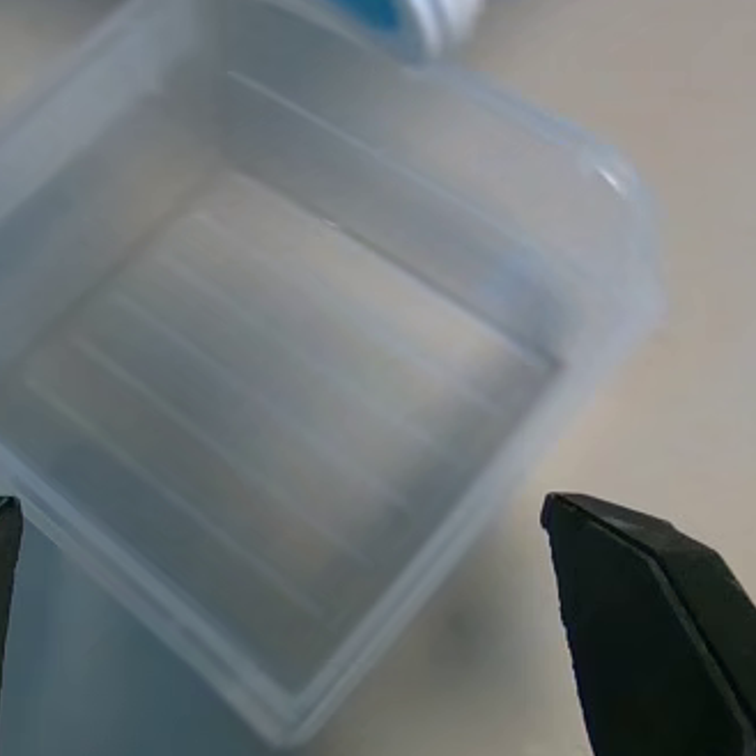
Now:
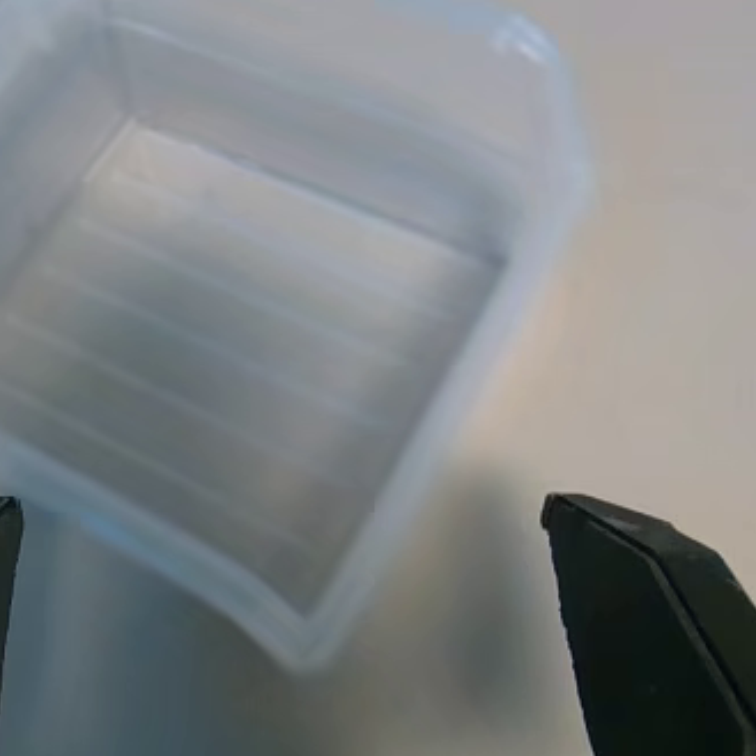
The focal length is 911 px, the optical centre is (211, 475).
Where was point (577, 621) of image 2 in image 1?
on the gripper
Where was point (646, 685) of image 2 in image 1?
on the gripper
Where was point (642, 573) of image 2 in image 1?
on the gripper
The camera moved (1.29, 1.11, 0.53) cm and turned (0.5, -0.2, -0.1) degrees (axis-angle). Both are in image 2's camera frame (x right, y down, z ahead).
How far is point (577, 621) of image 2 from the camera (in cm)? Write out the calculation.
Same point in image 1: it moves with the camera, so can't triangulate
Depth by eye ~ 11.3 cm
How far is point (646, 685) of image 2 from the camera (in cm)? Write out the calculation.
Same point in image 1: it moves with the camera, so can't triangulate
Depth by eye ~ 9.5 cm
